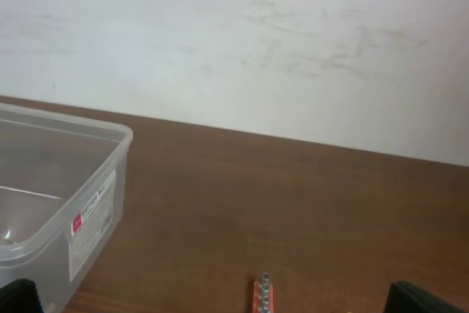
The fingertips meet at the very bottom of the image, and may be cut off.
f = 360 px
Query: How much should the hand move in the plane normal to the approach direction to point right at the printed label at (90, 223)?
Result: left 9.6 cm, down 8.6 cm
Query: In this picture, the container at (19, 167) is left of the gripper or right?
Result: left
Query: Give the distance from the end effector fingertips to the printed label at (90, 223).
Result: about 20.8 cm
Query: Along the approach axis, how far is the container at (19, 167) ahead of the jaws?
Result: about 27.9 cm
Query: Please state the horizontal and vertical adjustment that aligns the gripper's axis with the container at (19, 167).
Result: left 21.0 cm, down 9.0 cm
